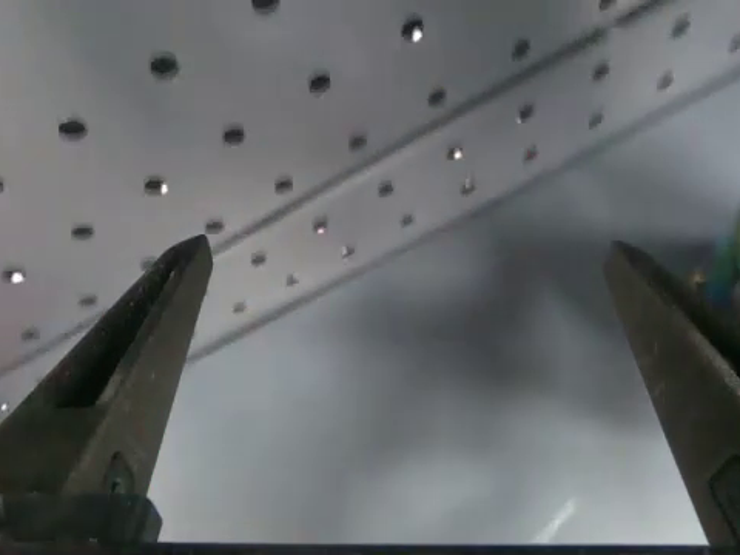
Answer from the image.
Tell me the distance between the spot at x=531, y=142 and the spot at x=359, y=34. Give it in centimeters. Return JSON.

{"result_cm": 8.5}

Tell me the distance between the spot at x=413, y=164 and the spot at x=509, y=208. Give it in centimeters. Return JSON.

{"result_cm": 5.2}

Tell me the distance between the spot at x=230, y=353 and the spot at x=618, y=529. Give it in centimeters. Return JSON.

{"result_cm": 15.3}

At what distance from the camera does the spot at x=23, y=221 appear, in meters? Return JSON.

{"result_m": 0.121}

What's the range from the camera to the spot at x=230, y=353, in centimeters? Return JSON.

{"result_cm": 21.3}

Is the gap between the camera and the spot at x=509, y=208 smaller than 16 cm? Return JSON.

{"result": false}

